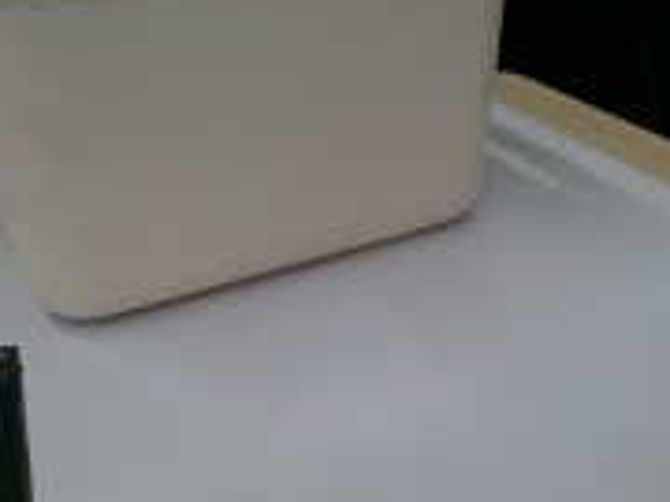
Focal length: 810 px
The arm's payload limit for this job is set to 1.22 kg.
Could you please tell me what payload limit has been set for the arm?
The arm's payload limit is set to 1.22 kg.
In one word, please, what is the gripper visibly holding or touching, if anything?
Nothing
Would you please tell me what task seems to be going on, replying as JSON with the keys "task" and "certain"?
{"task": "unclear; possibly approaching or working near an off-white container on a pale surface", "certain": false}
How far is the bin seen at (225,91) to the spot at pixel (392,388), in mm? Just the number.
140
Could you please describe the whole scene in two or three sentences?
A plain, off-white object with rounded corners, which looks like a bin or container, stands on a pale, smooth surface. The surface has a light tan edge at the upper right, with a very dark area beyond it. Part of a dark object, possibly a gripper finger, shows at the lower left edge.
